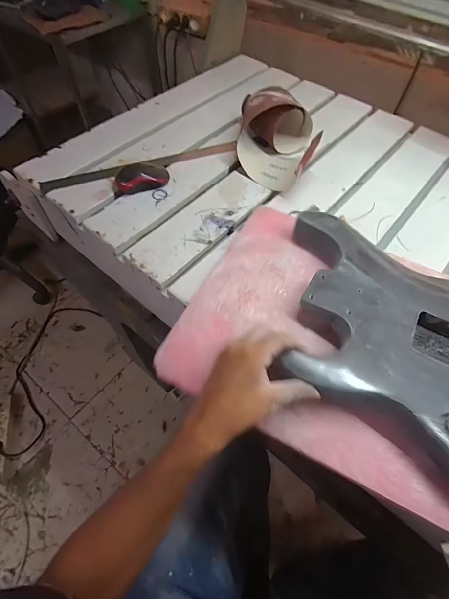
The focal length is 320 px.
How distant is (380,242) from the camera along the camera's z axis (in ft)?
1.761

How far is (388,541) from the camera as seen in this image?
0.701 meters

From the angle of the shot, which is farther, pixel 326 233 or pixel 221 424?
pixel 326 233

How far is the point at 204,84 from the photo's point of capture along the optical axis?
30.44 inches

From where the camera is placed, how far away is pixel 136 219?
54.4 cm

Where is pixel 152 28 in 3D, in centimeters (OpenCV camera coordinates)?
(-26.7, -100.1, 119.5)

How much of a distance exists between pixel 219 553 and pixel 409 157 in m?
0.808

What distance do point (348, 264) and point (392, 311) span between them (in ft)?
0.274

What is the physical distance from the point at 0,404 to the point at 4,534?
0.390 metres

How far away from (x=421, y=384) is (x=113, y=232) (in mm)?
481

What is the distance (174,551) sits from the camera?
49.0 cm

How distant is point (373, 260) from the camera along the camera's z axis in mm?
444

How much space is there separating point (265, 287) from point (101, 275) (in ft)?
1.248

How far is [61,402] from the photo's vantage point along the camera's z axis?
1175 mm

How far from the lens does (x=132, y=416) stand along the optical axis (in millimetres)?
1145

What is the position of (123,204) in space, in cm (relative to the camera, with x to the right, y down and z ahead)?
(-17.8, -16.6, 56.5)

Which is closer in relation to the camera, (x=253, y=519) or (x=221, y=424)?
(x=221, y=424)

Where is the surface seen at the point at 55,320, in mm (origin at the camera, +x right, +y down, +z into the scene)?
(-702, 86, 1338)

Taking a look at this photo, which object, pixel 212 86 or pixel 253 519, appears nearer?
pixel 253 519

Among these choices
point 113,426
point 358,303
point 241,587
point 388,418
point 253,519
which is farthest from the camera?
point 113,426

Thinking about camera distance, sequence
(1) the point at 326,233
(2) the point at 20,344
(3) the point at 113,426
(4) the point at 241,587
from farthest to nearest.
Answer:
1. (2) the point at 20,344
2. (3) the point at 113,426
3. (4) the point at 241,587
4. (1) the point at 326,233

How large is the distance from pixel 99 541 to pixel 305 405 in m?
0.248

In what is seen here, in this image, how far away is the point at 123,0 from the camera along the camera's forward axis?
1129mm
